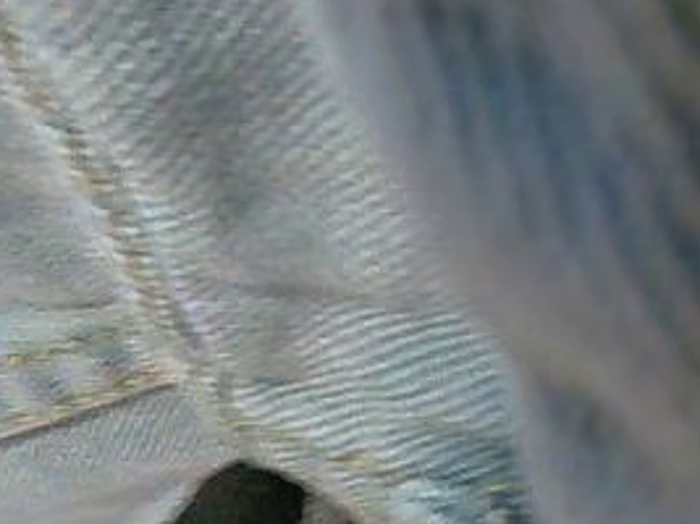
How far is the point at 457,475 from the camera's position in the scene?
9.1 cm

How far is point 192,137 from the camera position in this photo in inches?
3.18

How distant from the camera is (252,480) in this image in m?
0.094

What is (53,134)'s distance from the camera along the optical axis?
0.084m

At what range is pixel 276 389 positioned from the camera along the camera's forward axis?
9.2 cm
